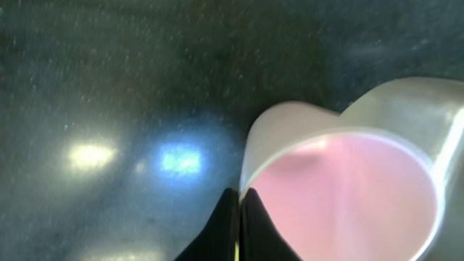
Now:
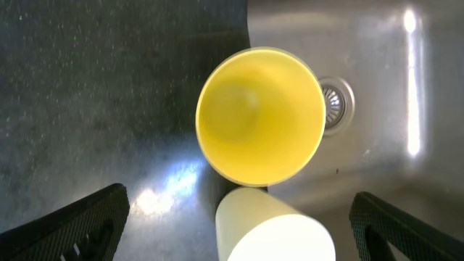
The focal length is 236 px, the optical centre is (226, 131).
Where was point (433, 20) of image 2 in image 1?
out of view
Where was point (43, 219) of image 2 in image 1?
on the gripper
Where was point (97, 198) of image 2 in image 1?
on the gripper
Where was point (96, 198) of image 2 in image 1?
on the gripper
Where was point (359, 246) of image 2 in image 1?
on the gripper
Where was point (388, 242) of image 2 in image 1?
on the gripper
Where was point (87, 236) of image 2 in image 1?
on the gripper
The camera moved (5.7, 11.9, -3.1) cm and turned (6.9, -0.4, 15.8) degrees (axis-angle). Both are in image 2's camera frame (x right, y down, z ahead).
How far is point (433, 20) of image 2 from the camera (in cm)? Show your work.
In image 1: out of view, so can't triangulate
Depth by eye ~ 39.0 cm
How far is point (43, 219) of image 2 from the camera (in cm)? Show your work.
In image 1: it moves with the camera, so can't triangulate
Depth by eye ~ 6.7 cm
